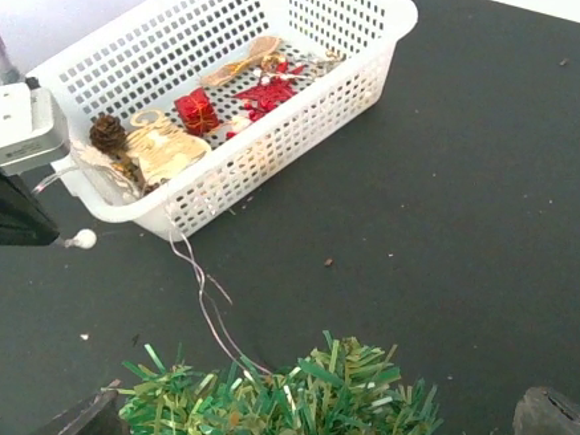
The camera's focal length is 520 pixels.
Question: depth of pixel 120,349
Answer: Maybe 45.7 centimeters.

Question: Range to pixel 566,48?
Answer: 55.9 centimeters, roughly.

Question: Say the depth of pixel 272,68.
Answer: Maybe 61.7 centimeters.

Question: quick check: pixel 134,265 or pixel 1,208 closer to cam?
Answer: That would be pixel 1,208.

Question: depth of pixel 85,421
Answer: It's 7.7 centimeters away.

